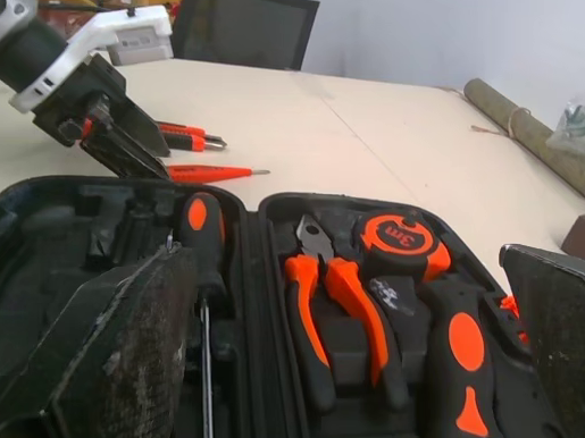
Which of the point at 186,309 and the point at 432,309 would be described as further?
the point at 432,309

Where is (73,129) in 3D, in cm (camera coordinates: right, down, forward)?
(-15.3, -6.2, 32.0)

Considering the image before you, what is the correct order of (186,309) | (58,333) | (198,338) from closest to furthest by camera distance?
(58,333)
(186,309)
(198,338)

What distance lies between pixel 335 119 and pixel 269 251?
1.168 ft

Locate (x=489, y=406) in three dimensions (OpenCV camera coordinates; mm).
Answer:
(90, 86, 199)

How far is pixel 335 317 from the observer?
0.820 ft

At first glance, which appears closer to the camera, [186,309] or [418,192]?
[186,309]

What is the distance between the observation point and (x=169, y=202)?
0.303 m

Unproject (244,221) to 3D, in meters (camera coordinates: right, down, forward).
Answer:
(-0.030, 0.002, 0.289)

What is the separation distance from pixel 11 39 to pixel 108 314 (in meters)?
0.295

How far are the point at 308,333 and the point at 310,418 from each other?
4.1 cm

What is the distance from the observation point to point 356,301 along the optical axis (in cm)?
25.1

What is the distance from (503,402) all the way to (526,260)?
0.498ft

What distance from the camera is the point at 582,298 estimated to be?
0.225ft

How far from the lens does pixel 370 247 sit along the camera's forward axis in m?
0.291

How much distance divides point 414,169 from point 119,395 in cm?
46.7

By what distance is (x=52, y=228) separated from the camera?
0.284 metres

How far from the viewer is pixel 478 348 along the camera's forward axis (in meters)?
0.223

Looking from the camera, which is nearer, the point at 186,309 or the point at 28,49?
the point at 186,309

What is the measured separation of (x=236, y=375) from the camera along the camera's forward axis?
0.200 meters

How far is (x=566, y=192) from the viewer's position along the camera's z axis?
51.6cm

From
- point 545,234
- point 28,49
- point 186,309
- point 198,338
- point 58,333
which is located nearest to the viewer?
point 58,333

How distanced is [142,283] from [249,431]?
127mm
